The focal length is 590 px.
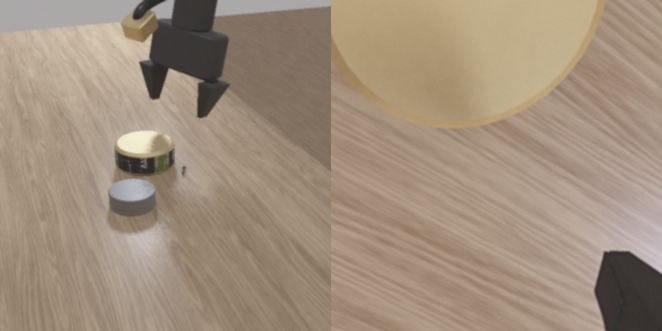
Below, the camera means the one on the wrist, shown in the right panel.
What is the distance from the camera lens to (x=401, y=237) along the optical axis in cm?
23.3

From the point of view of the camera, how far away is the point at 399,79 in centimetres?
16.8

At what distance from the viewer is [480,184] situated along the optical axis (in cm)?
23.0

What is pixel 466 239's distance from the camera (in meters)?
0.240

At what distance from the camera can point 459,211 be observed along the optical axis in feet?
0.766

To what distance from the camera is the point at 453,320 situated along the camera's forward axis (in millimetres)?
257

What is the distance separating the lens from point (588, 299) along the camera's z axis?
0.267 metres
